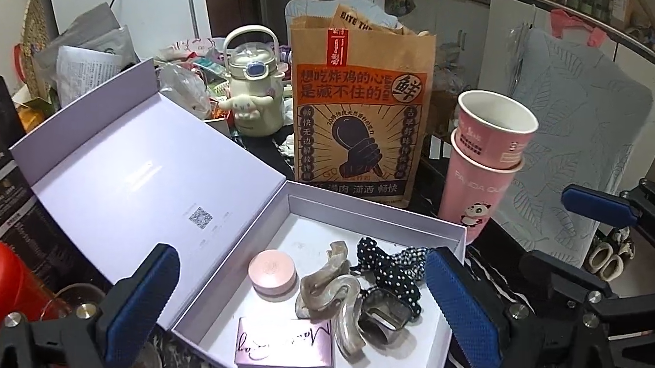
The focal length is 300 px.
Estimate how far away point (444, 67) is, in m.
1.840
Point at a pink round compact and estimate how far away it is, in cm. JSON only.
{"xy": [272, 269], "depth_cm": 30.3}
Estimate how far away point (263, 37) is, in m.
0.482
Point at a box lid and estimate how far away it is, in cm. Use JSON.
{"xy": [128, 172], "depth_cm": 29.4}
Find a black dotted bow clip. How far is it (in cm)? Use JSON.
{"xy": [392, 278], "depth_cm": 26.8}
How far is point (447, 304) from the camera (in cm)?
8.7
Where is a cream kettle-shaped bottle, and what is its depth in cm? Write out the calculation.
Pixel: (256, 79)
Edges: (229, 80), (282, 80)
Size in the image = 282 - 229 = 53 px
Physical size: about 9.0 cm
Distance = focal length * physical size / size in the image = 300 * 9.0 / 53 = 50.9 cm
